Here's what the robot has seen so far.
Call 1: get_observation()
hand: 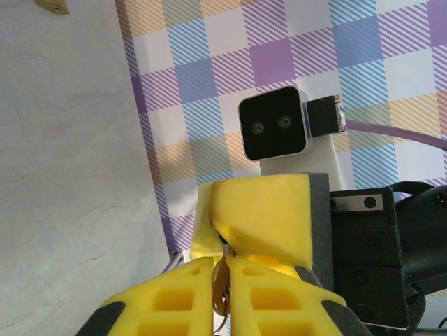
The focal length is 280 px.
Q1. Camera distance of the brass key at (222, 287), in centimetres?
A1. around 8.4 centimetres

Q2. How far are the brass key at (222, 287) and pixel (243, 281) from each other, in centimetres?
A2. around 1.4 centimetres

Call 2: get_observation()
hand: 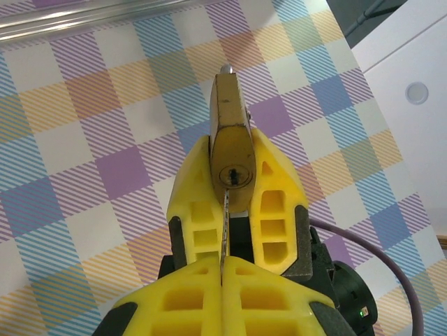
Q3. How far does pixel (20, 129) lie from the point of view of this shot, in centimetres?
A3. around 52.6 centimetres

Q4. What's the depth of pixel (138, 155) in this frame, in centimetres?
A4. around 56.7 centimetres

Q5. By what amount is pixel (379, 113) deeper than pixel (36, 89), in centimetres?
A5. around 15.9 centimetres

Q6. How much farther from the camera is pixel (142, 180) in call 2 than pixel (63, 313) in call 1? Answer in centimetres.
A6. 25.1 centimetres

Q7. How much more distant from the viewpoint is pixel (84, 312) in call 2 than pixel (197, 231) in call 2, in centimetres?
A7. around 38.0 centimetres

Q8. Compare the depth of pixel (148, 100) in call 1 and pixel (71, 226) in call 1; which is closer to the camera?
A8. pixel (71, 226) in call 1

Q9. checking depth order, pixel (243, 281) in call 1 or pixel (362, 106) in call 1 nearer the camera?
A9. pixel (243, 281) in call 1

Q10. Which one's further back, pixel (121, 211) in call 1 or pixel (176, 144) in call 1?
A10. pixel (176, 144) in call 1

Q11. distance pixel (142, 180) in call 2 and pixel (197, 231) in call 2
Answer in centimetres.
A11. around 46.5 centimetres

